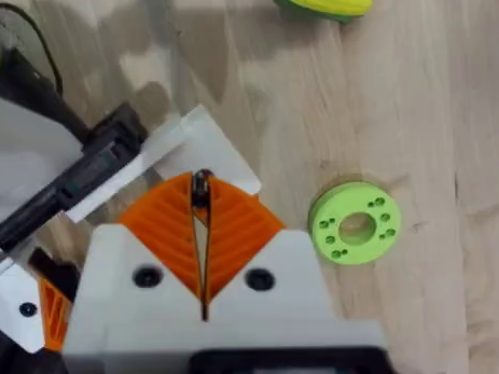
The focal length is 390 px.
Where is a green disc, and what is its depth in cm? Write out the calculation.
Position in the image: (356, 212)
Endpoints: (323, 254), (385, 191)
Span in the image = sqrt((385 - 323)**2 + (254 - 191)**2) = 88 px
Real span ~ 8.6 cm
Depth = focal length * real span / span in the image = 390 * 8.6 / 88 = 38.1 cm
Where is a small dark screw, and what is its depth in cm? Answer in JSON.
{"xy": [28, 308], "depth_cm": 23.4}
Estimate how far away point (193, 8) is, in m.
0.340
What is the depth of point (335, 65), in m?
0.358
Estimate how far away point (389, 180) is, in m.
0.398
